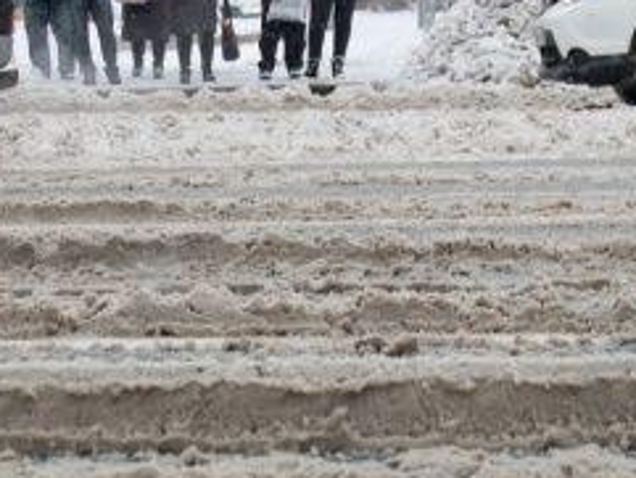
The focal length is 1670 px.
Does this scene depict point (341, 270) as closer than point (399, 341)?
No

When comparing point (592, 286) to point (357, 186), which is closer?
point (592, 286)

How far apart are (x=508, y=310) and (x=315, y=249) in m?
0.98

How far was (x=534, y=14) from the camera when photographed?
1451 centimetres

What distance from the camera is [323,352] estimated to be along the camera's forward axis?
4.09 m

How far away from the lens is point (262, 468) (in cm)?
329

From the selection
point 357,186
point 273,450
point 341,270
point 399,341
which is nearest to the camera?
point 273,450

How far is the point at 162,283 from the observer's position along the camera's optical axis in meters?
4.92

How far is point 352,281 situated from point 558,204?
1.67 m

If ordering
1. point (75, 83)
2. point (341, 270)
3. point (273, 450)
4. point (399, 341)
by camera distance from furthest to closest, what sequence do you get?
point (75, 83)
point (341, 270)
point (399, 341)
point (273, 450)

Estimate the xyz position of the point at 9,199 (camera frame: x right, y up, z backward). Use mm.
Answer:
(-1210, 155, -6512)

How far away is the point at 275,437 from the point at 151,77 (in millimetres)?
12221

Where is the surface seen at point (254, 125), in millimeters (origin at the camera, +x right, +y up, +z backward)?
(-343, 614, -9013)

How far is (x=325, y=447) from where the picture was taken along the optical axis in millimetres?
3462

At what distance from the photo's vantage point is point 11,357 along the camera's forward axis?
4.08 meters

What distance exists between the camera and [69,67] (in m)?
15.4

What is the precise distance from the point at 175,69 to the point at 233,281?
482 inches

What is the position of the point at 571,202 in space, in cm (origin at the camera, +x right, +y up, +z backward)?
(96, 14, -640)

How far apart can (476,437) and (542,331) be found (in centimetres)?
86

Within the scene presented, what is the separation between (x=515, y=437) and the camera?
352 cm

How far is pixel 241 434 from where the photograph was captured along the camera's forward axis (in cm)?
352

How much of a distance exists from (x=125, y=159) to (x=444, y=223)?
2415 millimetres

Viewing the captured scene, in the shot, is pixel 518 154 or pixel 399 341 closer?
pixel 399 341
